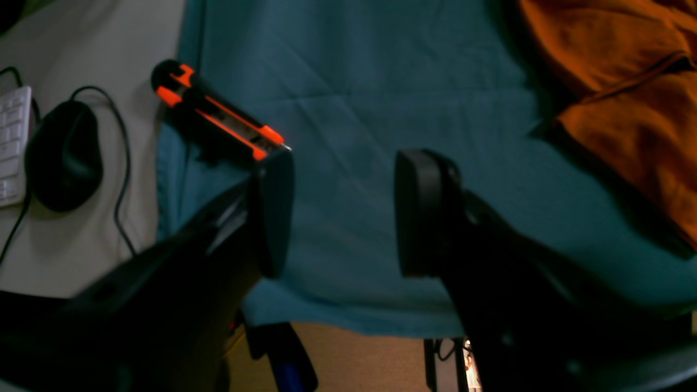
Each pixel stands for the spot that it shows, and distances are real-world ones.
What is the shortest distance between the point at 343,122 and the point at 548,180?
170 millimetres

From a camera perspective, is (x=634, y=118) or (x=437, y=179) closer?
(x=437, y=179)

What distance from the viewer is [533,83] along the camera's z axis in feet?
0.798

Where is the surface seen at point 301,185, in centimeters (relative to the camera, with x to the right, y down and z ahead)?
(-4.5, -1.2, 25.3)

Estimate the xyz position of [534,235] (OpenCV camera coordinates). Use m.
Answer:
(0.134, 0.027, 0.219)

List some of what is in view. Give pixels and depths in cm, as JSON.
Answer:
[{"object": "t-shirt", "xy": [625, 81], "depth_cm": 22.5}]

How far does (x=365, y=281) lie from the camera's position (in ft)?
0.764

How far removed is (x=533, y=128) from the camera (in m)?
0.235

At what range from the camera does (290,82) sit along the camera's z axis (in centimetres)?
27.8

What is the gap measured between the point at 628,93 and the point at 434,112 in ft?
0.479

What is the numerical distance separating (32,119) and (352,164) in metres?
0.370

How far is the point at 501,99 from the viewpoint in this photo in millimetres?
244

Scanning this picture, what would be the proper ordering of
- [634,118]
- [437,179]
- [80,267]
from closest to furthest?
[437,179] → [634,118] → [80,267]

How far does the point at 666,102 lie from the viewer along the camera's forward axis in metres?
0.213

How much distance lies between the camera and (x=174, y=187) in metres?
0.254

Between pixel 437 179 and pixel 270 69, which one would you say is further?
pixel 270 69

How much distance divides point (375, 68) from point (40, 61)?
401 millimetres

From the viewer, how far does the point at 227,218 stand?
0.265 feet
